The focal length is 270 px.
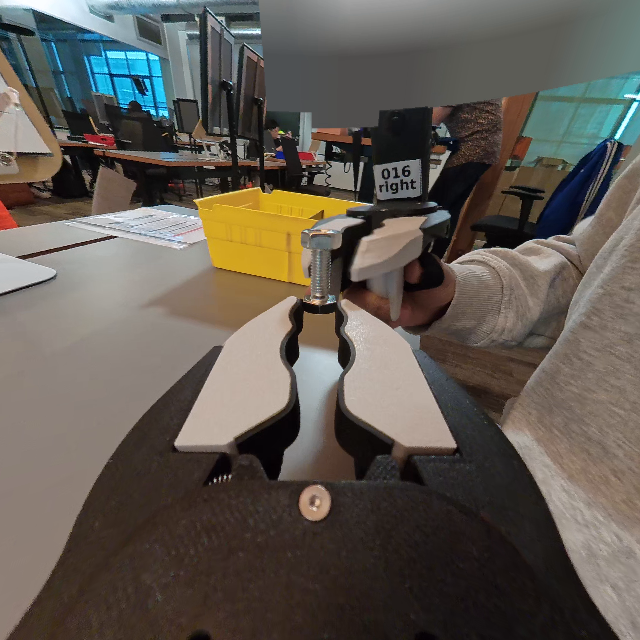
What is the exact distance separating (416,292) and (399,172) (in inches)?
3.94

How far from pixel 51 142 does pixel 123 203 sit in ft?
8.324

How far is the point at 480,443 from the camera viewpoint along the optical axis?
2.52 inches

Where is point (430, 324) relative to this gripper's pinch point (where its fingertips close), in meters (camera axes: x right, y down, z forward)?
(0.110, 0.014, 0.120)

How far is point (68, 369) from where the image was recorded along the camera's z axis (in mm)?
234

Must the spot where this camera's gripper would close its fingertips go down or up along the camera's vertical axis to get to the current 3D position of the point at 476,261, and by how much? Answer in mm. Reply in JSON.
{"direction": "up", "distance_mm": 51}

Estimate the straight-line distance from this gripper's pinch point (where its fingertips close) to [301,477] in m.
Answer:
0.118

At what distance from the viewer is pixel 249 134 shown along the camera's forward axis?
51.21 inches

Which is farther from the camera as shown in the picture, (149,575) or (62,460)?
(62,460)

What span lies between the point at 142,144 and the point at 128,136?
150 mm

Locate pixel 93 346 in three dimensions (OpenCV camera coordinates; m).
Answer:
(-0.221, 0.026, 0.262)

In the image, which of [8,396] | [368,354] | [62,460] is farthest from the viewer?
[8,396]

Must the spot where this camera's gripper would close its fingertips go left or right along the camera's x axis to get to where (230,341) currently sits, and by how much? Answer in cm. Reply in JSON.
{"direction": "left", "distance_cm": 3.1}

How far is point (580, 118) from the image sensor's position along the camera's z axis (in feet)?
13.336

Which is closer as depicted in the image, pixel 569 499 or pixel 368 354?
pixel 368 354

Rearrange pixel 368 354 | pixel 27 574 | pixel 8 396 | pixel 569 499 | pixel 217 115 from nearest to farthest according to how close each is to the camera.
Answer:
1. pixel 368 354
2. pixel 27 574
3. pixel 569 499
4. pixel 8 396
5. pixel 217 115

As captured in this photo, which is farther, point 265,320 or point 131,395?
point 131,395

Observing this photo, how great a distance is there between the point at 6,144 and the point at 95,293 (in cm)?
17.5

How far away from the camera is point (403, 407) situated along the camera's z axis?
0.238 ft

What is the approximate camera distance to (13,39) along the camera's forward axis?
448.4 centimetres

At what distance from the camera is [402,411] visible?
0.072m

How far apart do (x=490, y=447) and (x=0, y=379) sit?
0.338 m

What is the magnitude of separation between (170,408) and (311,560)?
51 mm

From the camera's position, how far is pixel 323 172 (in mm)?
4296

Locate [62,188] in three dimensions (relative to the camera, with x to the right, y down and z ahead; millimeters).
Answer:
(-3442, -1760, 3593)

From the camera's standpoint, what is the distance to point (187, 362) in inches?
10.04

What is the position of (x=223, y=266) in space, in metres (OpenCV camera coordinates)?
(-0.157, -0.087, 0.437)
